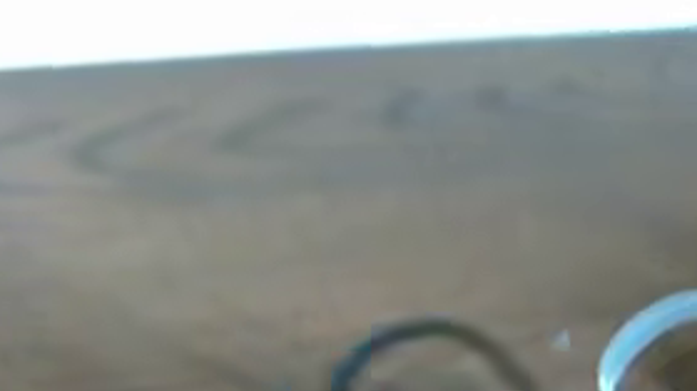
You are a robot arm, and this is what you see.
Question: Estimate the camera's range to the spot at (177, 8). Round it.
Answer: 24 inches

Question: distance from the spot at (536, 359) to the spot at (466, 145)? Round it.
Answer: 8 inches

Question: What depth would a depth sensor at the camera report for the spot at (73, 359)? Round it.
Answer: 16 inches

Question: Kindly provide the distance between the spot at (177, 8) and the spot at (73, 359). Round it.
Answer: 12 inches

